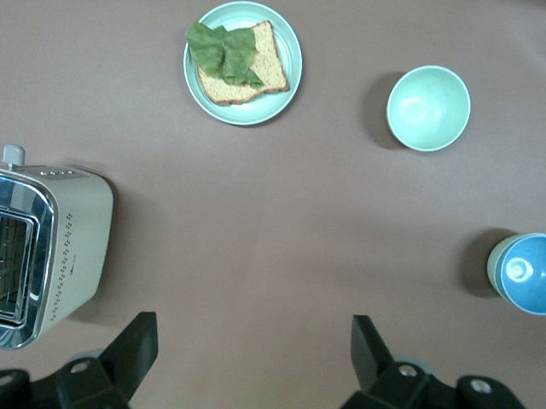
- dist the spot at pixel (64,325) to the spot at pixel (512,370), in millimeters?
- About 889 mm
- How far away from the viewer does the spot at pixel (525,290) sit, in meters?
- About 0.602 m
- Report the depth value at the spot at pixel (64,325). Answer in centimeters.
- About 64.6 cm
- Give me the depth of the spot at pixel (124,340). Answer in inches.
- About 4.8 in
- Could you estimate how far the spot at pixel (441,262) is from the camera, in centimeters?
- About 62.4 cm
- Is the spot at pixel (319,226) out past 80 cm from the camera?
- No
